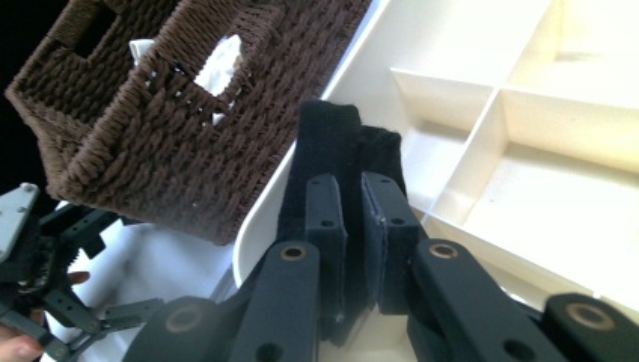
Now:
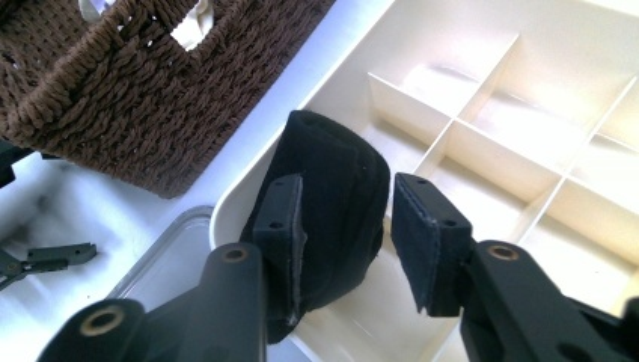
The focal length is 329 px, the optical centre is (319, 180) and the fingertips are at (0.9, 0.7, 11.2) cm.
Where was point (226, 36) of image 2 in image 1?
[251, 76]
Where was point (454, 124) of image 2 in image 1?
[502, 94]
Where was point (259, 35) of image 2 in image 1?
[285, 69]
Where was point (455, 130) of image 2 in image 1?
[507, 102]
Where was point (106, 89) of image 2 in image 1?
[142, 141]
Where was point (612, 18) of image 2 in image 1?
out of view
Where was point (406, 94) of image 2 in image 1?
[437, 78]
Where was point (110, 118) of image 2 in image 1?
[151, 168]
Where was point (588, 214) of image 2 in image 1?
out of view
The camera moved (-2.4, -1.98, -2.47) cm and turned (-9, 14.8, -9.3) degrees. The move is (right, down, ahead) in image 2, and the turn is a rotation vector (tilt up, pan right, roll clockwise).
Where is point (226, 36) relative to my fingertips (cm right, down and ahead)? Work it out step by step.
Match in image 1: (251, 76)
Lens distortion: small
Without the rotation = (251, 76) rotated by (9, -14.8, 9.3) degrees = (173, -16)
Shift in x = 173 − 226 = -53 px
Pixels from centre = 173 − 319 = -146 px
Depth = (focal length × move right − pixels from centre × move ahead) ÷ shift = (329 × (-2.4) − (-146) × (-2.47)) ÷ (-53) = (-789.6 − 360.62) ÷ (-53) = -1150.22 ÷ (-53) = 21.7 cm
Right of the camera = (x − centre x) × depth ÷ focal length = (226 − 319) × 21.7 ÷ 329 = -6.1 cm
Down from the camera = (y − centre y) × depth ÷ focal length = (36 − 180) × 21.7 ÷ 329 = -9.5 cm
From the fingertips = (right, down, depth) − fingertips = (-6.1, -9.5, 21.7) − (0.9, 0.7, 11.2) = (-7.0, -10.2, 10.5) cm
Between the fingers? no
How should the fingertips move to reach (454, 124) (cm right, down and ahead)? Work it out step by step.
Match in image 1: (502, 94)
Lens distortion: small
Without the rotation = (502, 94) rotated by (9, -14.8, 9.3) degrees = (423, 71)
Shift in y = 71 − 124 = -53 px
Pixels from centre = 71 − 180 = -109 px
Depth = (focal length × move down − pixels from centre × move ahead) ÷ shift = (329 × (-1.98) − (-109) × (-2.47)) ÷ (-53) = (-651.42 − 269.23) ÷ (-53) = -920.65 ÷ (-53) = 17.4 cm
Right of the camera = (x − centre x) × depth ÷ focal length = (454 − 319) × 17.4 ÷ 329 = 7.1 cm
Down from the camera = (y − centre y) × depth ÷ focal length = (124 − 180) × 17.4 ÷ 329 = -3.0 cm
From the fingertips = (right, down, depth) − fingertips = (7.1, -3.0, 17.4) − (0.9, 0.7, 11.2) = (6.2, -3.7, 6.2) cm
Between the fingers? no
